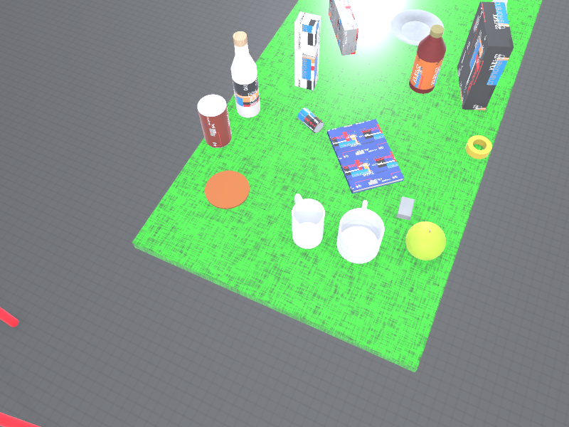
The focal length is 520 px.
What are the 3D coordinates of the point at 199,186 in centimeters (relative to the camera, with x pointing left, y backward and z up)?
(19.7, -120.8, 6.3)

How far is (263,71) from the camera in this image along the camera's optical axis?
1.389 m

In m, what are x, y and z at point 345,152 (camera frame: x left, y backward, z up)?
(-0.144, -1.232, 0.144)

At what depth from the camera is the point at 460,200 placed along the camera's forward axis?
1.173 m

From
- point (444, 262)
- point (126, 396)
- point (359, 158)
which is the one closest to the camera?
point (444, 262)

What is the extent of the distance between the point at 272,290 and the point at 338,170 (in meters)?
0.335

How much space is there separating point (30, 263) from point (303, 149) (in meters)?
1.122

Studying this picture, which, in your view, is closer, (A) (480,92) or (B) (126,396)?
(A) (480,92)

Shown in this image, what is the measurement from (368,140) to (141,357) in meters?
0.978

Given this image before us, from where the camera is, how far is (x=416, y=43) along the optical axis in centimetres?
140.8

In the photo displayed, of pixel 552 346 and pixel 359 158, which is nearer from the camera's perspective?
pixel 359 158

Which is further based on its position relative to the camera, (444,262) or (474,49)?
(474,49)

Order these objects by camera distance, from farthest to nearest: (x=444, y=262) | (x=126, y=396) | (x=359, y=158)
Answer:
(x=126, y=396) > (x=359, y=158) > (x=444, y=262)

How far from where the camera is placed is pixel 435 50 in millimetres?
1222

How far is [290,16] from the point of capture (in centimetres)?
149.7

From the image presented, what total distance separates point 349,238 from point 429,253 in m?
0.172

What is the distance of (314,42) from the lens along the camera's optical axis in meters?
1.213

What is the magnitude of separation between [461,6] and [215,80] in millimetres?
1077

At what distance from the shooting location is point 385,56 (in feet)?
4.615

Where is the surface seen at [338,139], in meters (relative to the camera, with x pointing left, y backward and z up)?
(-0.131, -1.253, 0.179)

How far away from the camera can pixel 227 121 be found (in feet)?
3.969

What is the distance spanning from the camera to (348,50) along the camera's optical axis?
1.400 metres

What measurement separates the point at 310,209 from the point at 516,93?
1461 millimetres
